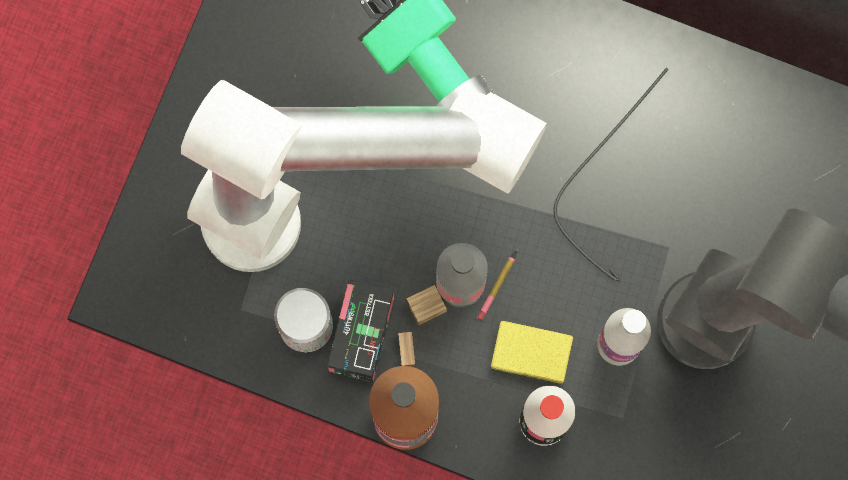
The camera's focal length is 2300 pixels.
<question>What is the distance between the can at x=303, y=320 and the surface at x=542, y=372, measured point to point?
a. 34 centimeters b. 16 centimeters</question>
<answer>a.</answer>
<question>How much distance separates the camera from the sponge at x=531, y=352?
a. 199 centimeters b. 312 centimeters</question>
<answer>b.</answer>
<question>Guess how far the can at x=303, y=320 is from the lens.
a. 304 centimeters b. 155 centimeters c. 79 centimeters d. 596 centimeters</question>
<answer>a.</answer>
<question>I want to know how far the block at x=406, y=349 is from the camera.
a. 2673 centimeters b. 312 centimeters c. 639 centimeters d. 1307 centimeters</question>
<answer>b.</answer>
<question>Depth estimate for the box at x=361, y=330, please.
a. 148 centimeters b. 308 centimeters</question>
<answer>b.</answer>
